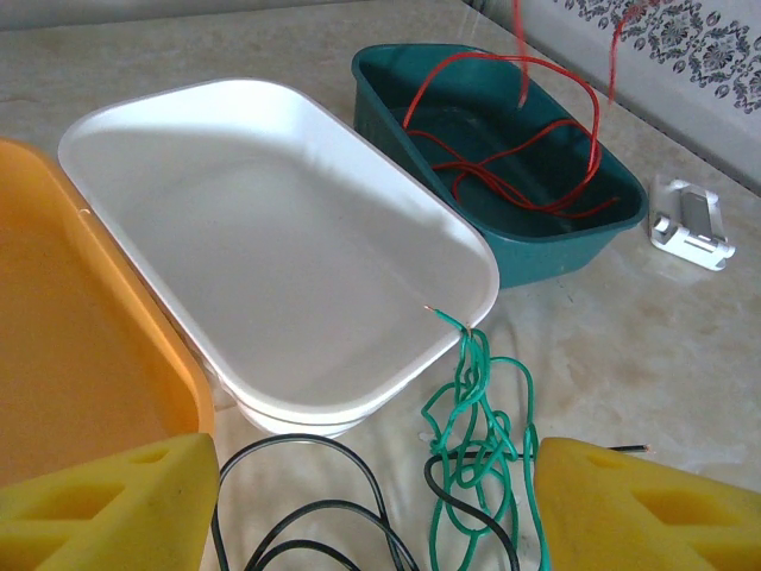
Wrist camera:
Would the gripper have to move left or right to meet the white tray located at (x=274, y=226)?
Answer:
Left.
Would a 12 centimetres advance of the TCP along its approach vector fall short of the white tray? (yes/no)
Answer:
Yes.
